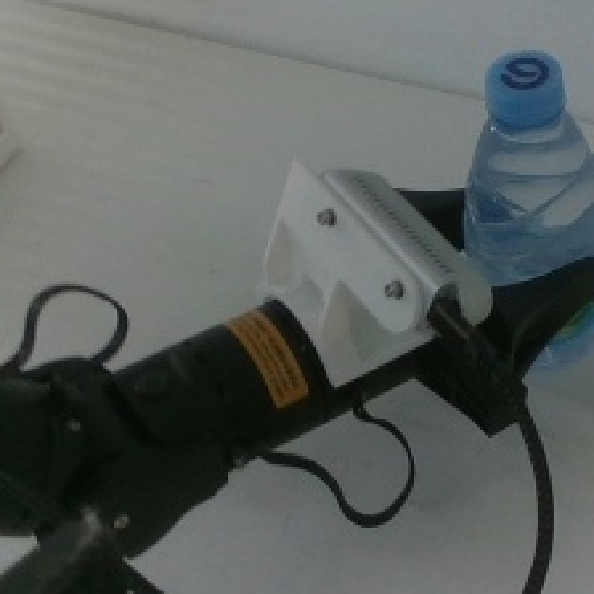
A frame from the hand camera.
the blue cap grasp width: 2.9 cm
